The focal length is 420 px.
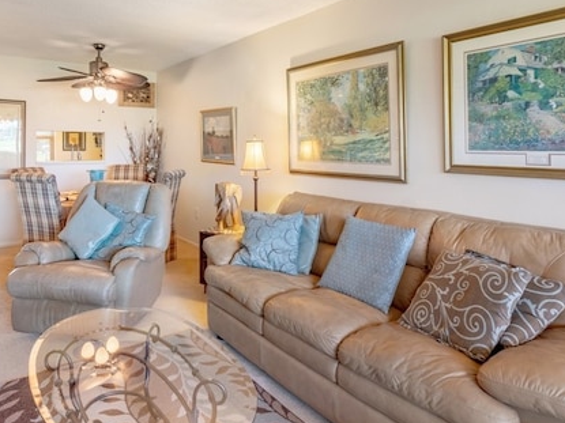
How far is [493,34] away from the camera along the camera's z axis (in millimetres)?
2469

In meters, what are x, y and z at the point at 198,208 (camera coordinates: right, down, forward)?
(-1.10, -0.04, 5.37)

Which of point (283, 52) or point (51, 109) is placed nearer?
point (283, 52)

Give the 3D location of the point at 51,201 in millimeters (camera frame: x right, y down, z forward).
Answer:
(-2322, -94, 4001)

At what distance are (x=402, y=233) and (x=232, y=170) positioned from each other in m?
2.67

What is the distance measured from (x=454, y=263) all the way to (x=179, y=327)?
142 centimetres

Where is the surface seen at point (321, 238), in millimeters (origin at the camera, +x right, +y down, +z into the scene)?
(265, 186, 3056)

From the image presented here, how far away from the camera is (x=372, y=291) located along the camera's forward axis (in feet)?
7.87

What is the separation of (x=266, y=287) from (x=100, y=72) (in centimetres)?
309

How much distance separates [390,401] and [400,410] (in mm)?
50

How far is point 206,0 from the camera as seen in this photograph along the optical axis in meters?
3.20

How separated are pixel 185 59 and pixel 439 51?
358 cm

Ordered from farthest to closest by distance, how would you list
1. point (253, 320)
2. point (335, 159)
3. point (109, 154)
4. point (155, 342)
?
point (109, 154) → point (335, 159) → point (253, 320) → point (155, 342)

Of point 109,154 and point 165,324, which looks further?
point 109,154

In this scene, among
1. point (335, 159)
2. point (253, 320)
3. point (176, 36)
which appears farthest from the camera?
point (176, 36)

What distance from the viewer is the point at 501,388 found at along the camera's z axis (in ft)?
5.08

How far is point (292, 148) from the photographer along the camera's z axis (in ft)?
12.6

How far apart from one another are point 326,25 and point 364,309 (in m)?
2.36

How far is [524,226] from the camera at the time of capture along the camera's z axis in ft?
7.67

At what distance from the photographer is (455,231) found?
2.43 m

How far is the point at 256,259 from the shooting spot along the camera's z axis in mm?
2888

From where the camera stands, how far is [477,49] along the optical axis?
2.55 meters

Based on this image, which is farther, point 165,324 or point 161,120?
point 161,120
